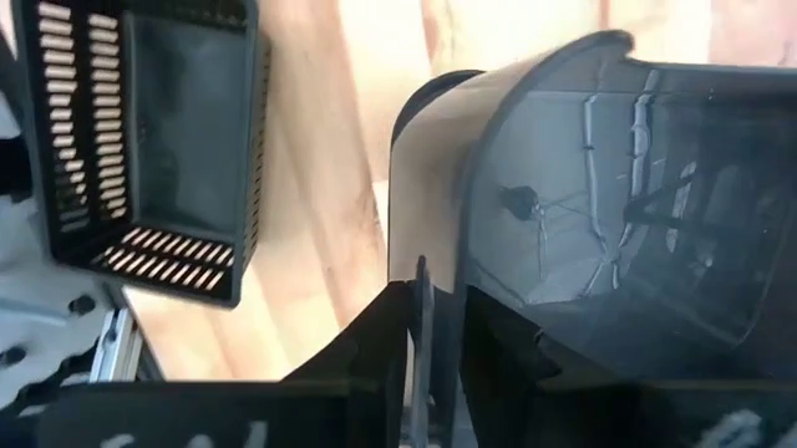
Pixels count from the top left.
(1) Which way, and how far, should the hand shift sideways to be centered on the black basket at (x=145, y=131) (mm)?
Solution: Best guess: 164 millimetres left.
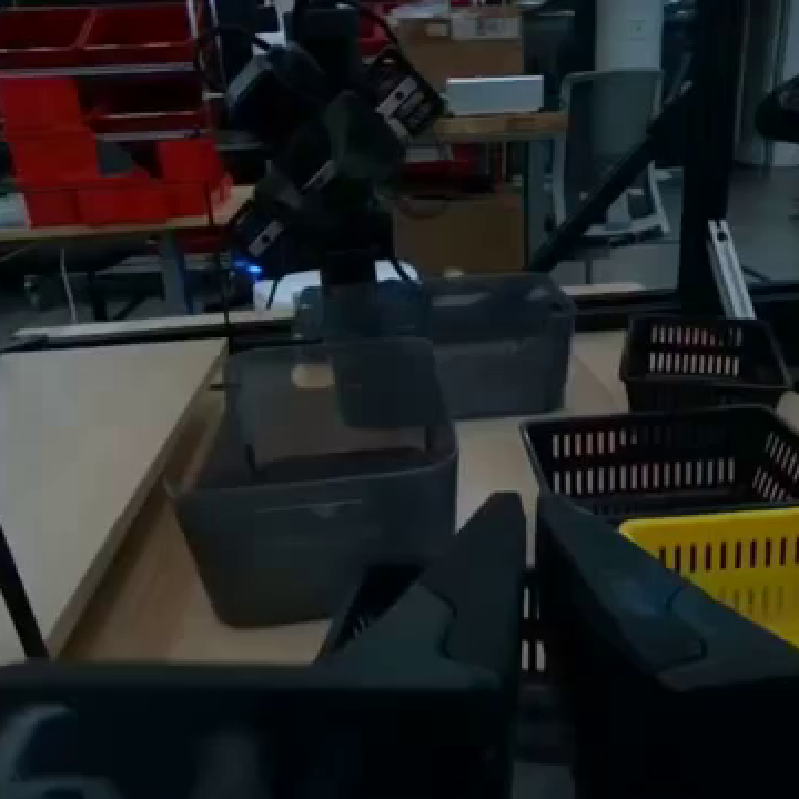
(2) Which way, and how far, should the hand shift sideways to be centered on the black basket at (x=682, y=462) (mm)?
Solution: Best guess: 119 millimetres right.
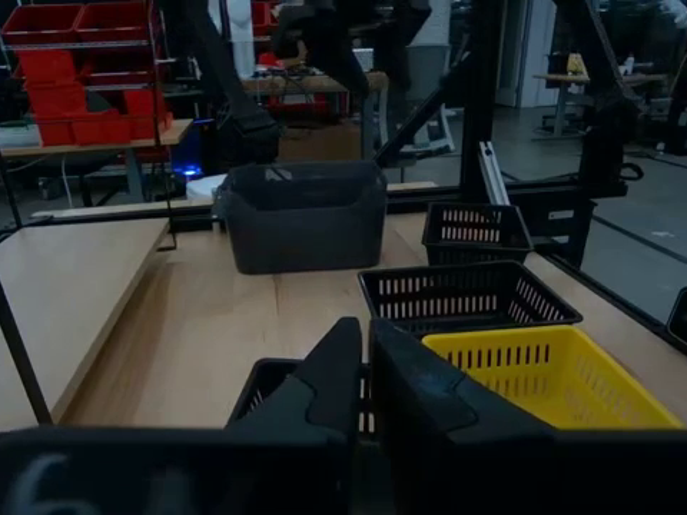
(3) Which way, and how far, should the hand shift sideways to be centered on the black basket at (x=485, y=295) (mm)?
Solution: Best guess: 142 millimetres right.
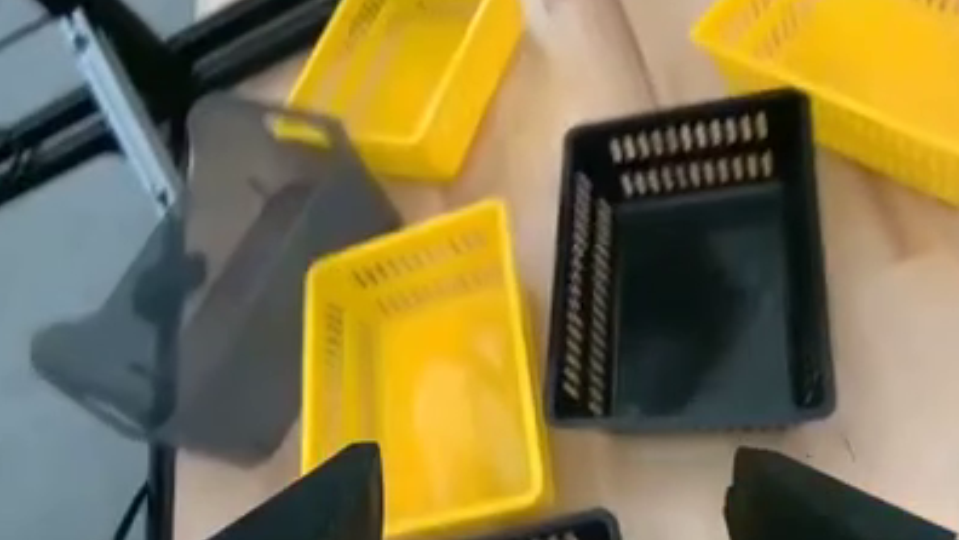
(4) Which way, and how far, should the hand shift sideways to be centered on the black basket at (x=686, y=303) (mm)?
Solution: Best guess: 84 millimetres right.
